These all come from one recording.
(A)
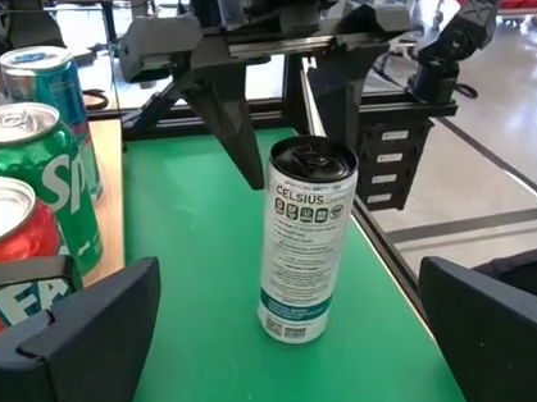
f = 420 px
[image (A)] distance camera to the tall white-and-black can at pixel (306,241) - 27.1 cm
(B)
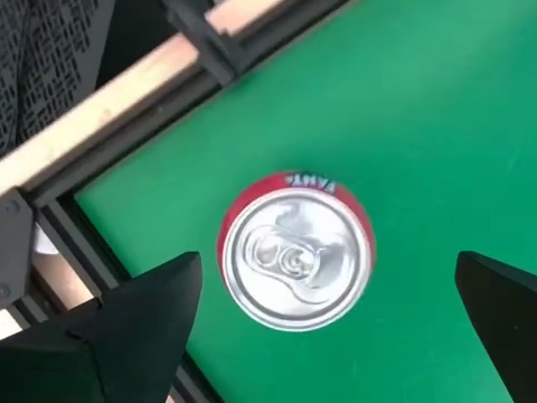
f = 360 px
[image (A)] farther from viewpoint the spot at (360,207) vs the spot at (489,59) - the spot at (489,59)
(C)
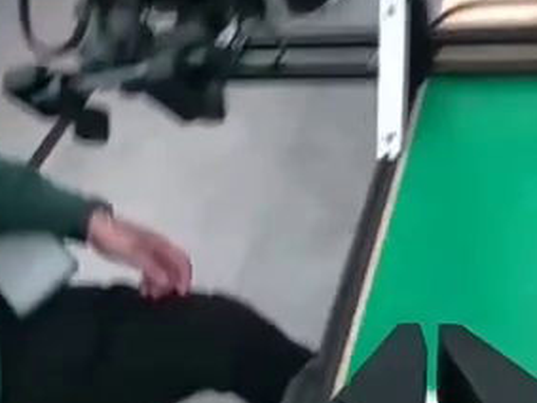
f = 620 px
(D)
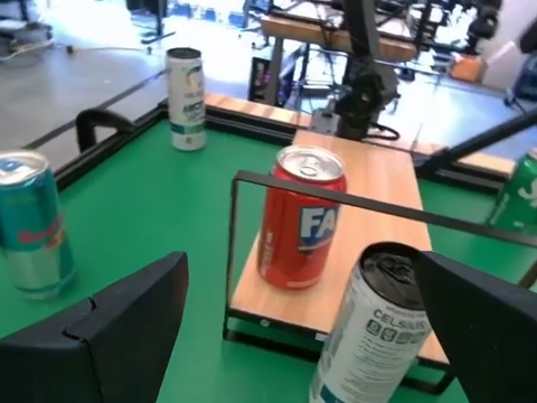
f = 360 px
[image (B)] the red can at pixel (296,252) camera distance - 13.0 cm
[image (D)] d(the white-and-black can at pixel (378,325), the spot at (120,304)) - 16.8 cm
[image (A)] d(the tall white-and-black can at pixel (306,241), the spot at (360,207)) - 22.6 cm
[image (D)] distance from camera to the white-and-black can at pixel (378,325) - 20.3 cm
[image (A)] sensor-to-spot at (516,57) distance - 380.5 cm
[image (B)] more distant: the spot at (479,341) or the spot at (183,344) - the spot at (479,341)
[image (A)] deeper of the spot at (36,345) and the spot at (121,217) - the spot at (121,217)
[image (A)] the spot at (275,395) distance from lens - 30.6 cm
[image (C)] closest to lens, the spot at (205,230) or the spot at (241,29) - the spot at (241,29)
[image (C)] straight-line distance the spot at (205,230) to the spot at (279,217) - 21.6 cm
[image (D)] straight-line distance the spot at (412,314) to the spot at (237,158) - 46.1 cm
